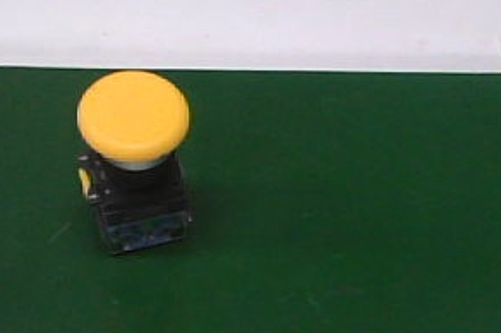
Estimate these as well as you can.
Operator: Grasp planning: width of the yellow button at [132, 112]? Measure in cm.
Robot: Approximately 3.7 centimeters.
Operator: Tell me how far into the scene the yellow button at [132, 112] sits, measured from the camera. Measure in cm.
Robot: Approximately 28.6 centimeters.
